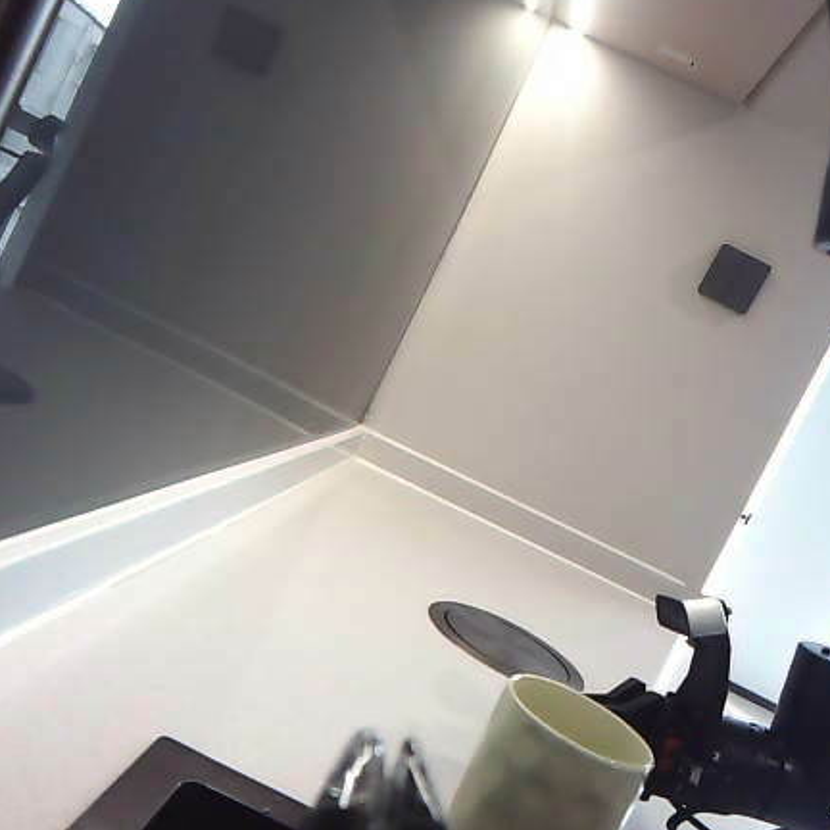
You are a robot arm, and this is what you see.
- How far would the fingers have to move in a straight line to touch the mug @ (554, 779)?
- Approximately 363 millimetres.
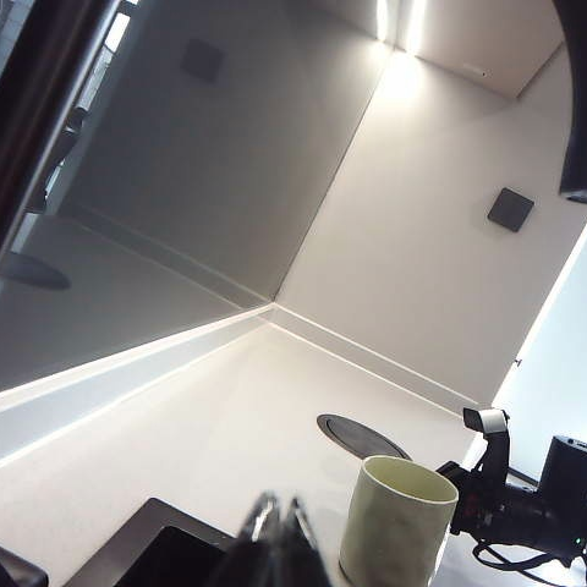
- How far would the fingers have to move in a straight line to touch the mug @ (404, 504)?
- Approximately 388 millimetres.
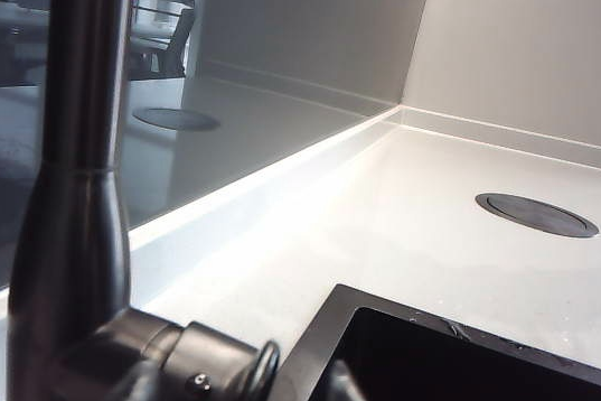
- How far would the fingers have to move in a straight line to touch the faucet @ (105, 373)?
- Approximately 93 millimetres.
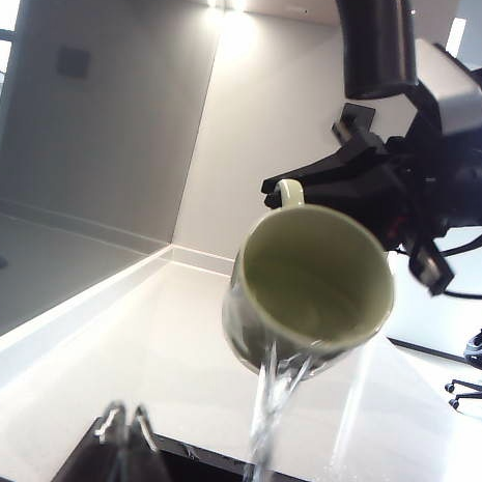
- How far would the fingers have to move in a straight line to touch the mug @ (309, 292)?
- Approximately 253 millimetres.
